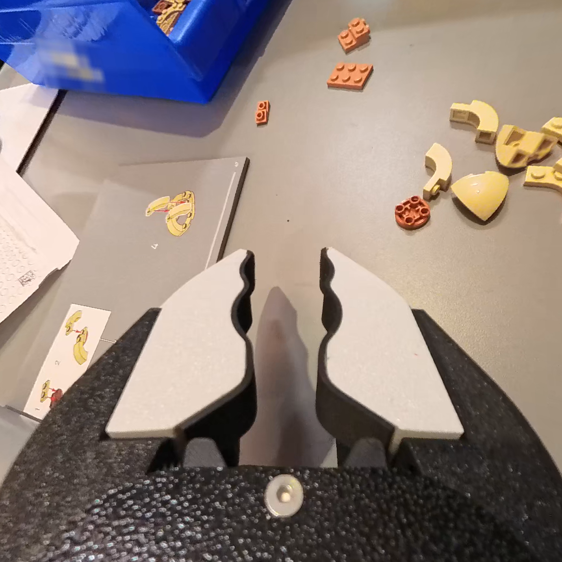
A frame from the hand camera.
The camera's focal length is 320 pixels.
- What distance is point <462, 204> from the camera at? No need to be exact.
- 6 inches
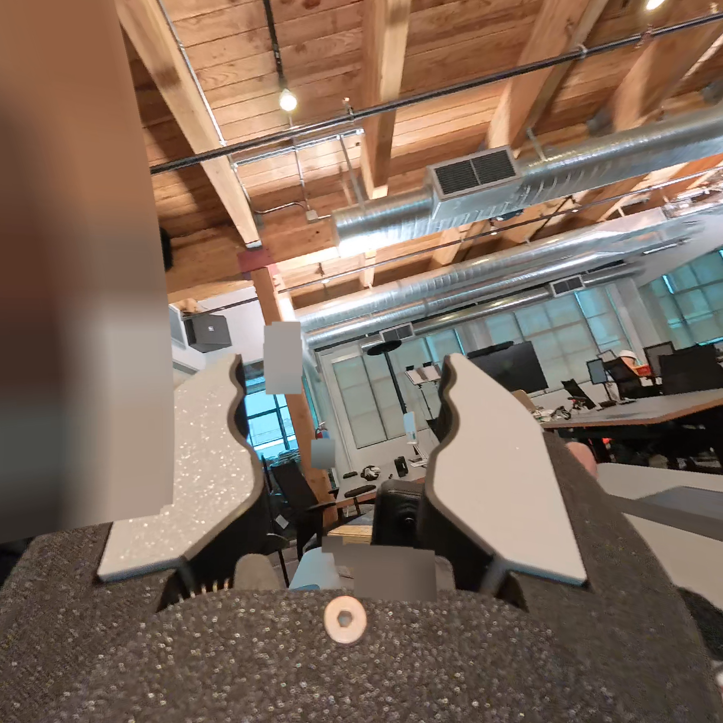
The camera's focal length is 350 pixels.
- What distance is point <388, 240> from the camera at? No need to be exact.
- 123 inches
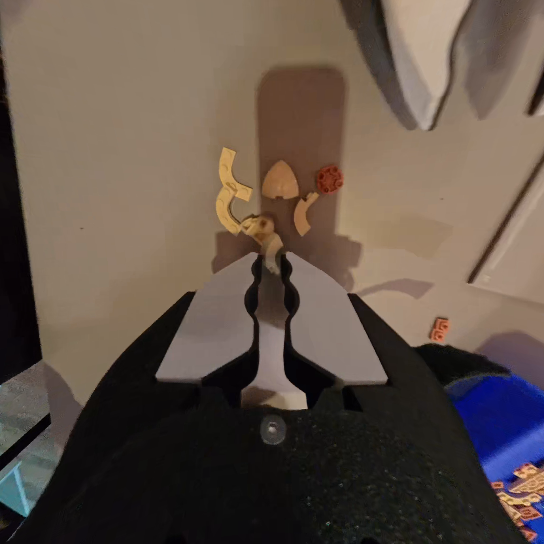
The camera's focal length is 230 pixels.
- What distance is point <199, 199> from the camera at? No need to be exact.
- 6 inches
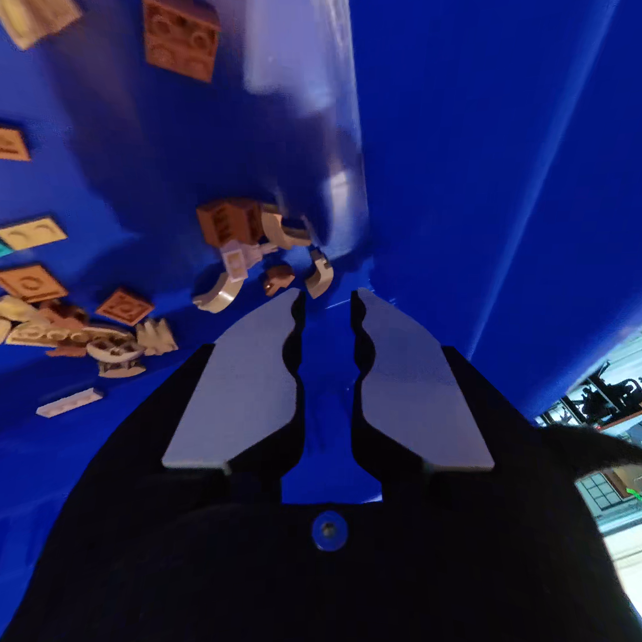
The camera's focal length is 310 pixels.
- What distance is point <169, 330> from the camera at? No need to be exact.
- 6 inches
